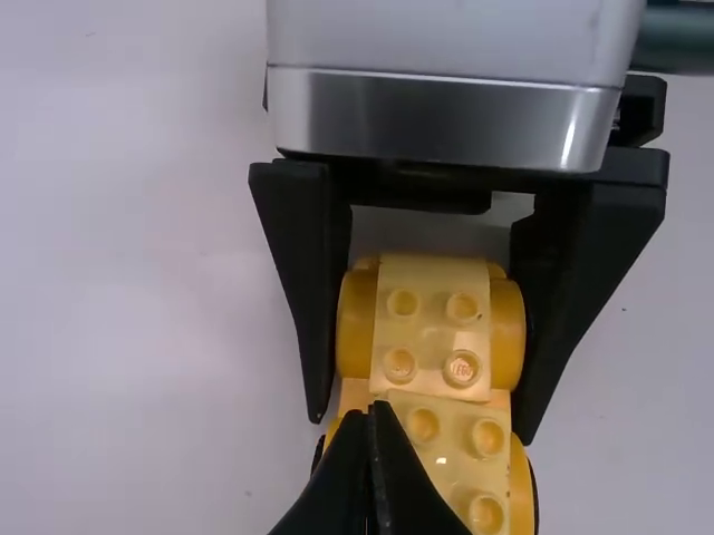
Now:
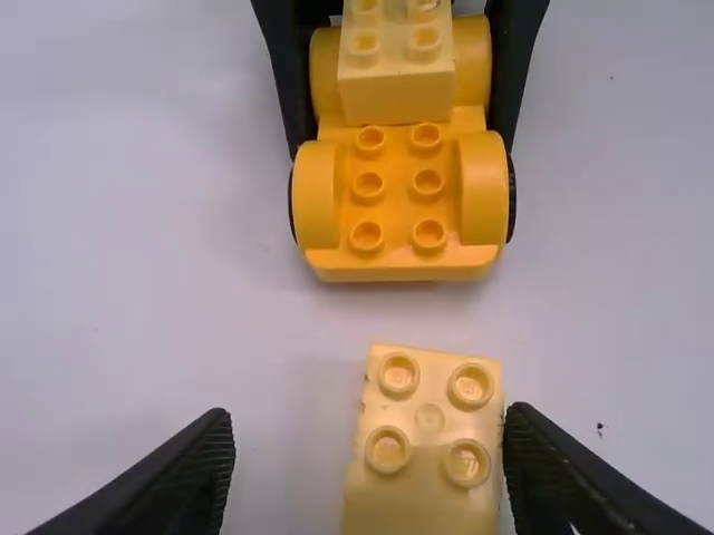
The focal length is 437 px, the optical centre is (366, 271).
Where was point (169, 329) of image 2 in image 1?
out of view
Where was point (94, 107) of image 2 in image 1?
[88, 281]
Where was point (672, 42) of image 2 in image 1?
[689, 265]
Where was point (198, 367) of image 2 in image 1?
out of view
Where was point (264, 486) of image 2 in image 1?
out of view
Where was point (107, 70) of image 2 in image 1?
[104, 232]
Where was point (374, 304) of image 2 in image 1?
out of view
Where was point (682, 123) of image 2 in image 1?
[688, 377]
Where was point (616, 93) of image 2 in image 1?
[624, 327]
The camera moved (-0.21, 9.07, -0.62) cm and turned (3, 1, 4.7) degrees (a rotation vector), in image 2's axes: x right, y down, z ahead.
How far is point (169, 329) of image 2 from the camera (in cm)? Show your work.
Same point in image 1: out of view, so can't triangulate
Depth by eye ≈ 13.2 cm
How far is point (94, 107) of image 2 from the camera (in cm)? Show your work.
Same point in image 1: (88, 281)
Lens distortion: small
Corrected for the turn = (88, 281) rotated by (-3, -1, -4.7) degrees = (79, 328)
Disparity in y = 328 - 107 = 221 px
Pixels from centre = 328 - 271 = 57 px
Depth = (focal length × move down - pixels from centre × move ahead) / disparity = (437 × 9.07 - 57 × (-0.62)) / 221 = (3963.59 - (-35.34)) / 221 = 3998.93 / 221 = 18.1 cm
